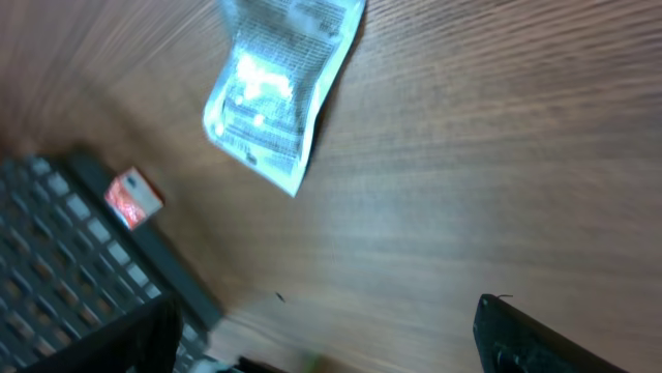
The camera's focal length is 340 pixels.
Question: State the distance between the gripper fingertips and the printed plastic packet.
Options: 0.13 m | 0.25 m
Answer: 0.13 m

